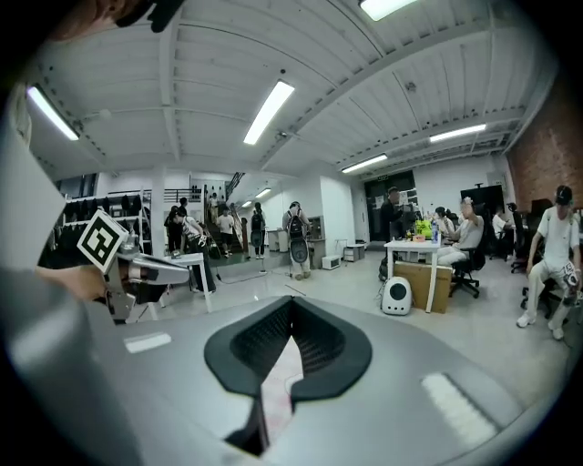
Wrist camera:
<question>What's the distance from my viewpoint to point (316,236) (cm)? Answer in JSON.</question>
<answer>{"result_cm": 345.3}</answer>
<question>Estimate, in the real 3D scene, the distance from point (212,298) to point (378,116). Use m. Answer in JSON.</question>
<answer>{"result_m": 4.120}</answer>
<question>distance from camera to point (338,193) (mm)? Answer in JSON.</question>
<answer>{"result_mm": 3657}</answer>
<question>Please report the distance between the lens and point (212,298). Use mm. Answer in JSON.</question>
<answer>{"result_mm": 1938}</answer>
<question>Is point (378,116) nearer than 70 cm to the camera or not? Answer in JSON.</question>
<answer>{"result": false}</answer>
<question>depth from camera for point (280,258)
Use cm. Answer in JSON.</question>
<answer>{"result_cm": 374.7}</answer>
